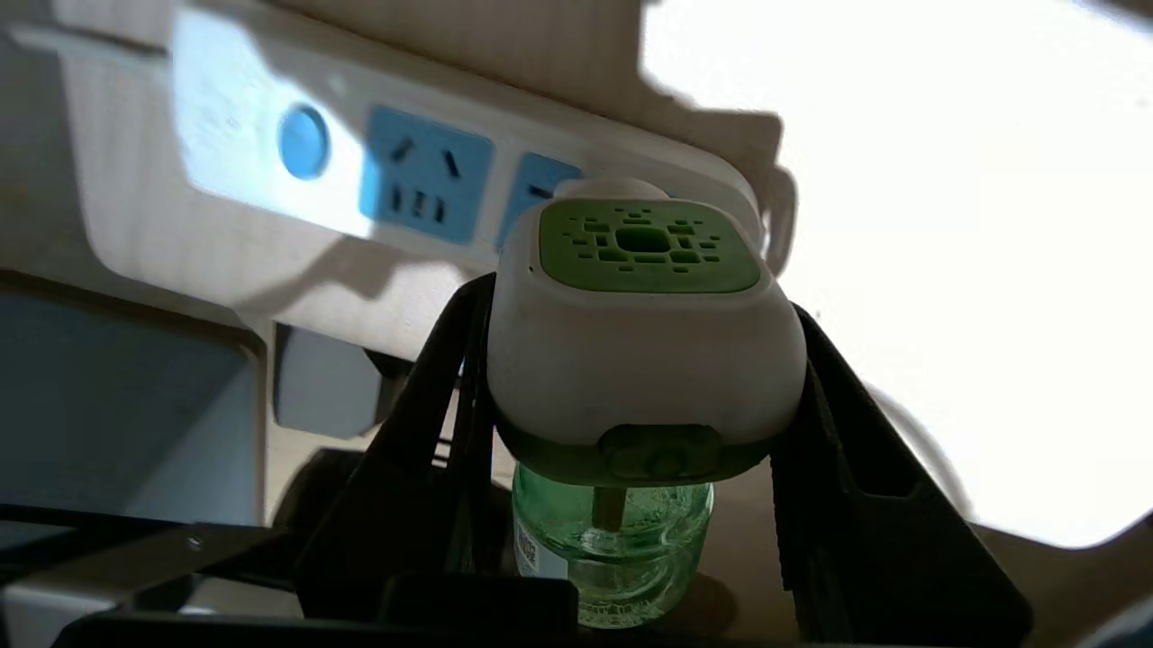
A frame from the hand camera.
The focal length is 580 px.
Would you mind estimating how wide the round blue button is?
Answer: 0.016 m
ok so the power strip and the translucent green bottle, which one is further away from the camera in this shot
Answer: the power strip
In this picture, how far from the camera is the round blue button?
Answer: 0.171 m
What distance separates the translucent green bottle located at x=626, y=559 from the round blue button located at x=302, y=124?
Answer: 0.151 m
